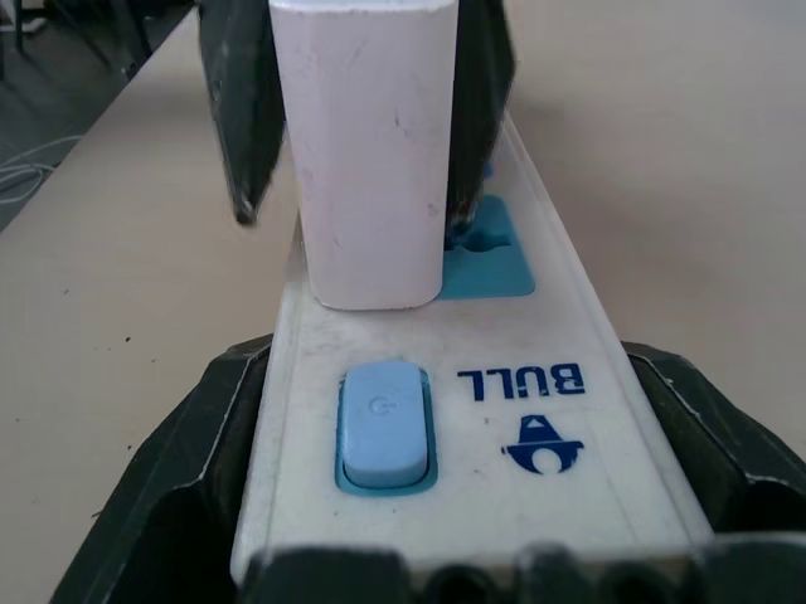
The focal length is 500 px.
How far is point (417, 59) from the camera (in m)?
0.063
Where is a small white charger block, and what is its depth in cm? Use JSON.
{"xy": [365, 63], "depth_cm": 6.4}
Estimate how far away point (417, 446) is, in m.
0.065
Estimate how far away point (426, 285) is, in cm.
8.4
